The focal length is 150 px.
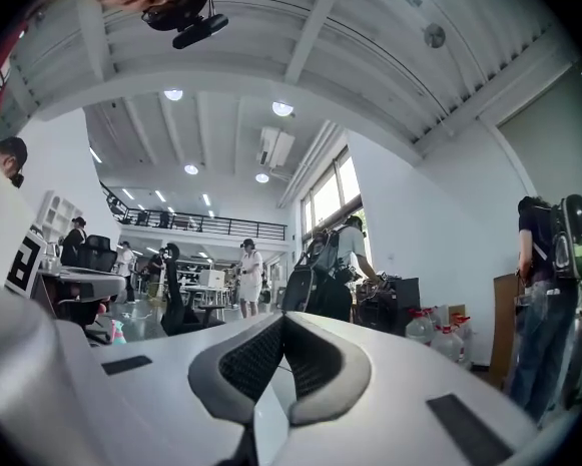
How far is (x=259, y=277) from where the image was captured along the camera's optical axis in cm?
266.9

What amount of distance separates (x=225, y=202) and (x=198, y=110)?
4245mm

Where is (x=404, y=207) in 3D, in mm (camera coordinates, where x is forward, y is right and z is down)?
(2157, 1839, -412)

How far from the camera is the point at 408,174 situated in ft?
6.828

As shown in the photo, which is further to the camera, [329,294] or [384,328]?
[384,328]

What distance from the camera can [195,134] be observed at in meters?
5.167

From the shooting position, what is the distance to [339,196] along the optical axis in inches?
172.92

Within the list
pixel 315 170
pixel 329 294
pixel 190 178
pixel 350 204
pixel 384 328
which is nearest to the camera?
pixel 329 294

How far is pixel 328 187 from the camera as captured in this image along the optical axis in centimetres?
517.6

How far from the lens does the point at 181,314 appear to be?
3.455 ft

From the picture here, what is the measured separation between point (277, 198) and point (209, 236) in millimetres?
3976

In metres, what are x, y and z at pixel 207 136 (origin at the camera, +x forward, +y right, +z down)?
(5.304, -3.464, -4.109)

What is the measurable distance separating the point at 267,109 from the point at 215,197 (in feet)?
15.361

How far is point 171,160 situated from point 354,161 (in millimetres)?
8312

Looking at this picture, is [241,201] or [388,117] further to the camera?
[241,201]

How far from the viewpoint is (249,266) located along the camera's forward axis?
2.678 metres

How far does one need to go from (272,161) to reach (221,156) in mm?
2731

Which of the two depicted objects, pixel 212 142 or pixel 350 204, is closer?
pixel 350 204

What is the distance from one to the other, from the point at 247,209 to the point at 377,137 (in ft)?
21.967

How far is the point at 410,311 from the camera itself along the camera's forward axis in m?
1.319

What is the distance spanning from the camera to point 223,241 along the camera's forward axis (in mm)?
6609

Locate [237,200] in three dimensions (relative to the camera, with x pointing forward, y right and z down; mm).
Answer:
(7364, -2684, -1641)

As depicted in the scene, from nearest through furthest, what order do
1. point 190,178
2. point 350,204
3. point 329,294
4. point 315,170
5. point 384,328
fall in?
point 329,294, point 384,328, point 350,204, point 315,170, point 190,178
